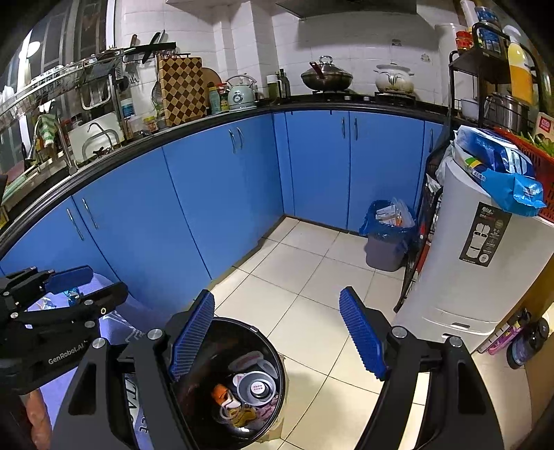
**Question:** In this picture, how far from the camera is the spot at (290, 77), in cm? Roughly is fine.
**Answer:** 134 cm

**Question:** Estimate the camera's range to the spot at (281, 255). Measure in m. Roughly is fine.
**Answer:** 1.21 m

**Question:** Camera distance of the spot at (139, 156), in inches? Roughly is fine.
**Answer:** 23 in

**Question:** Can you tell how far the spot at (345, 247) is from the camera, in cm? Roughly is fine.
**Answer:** 120 cm

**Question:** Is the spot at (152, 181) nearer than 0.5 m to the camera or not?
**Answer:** No

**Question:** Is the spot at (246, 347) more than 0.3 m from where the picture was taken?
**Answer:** Yes

